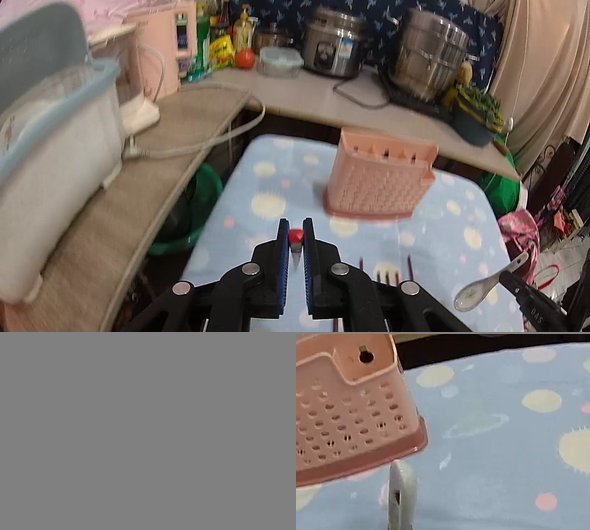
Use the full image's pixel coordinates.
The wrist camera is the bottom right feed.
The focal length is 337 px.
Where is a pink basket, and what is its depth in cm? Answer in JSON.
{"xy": [324, 418], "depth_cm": 32.8}
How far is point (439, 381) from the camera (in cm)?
45.6
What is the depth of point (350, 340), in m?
0.34
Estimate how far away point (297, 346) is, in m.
0.34
